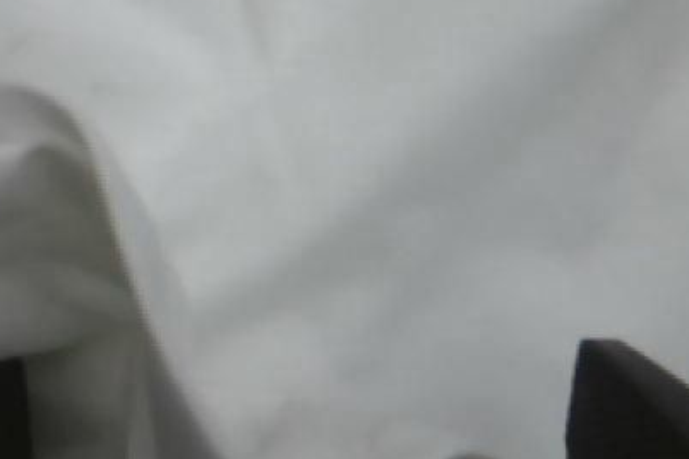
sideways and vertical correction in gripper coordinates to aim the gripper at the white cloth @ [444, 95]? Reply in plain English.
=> You'd move 2.4 centimeters right and 3.4 centimeters up.
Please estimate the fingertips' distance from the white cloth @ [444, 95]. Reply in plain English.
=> About 5.6 centimeters from the white cloth @ [444, 95].
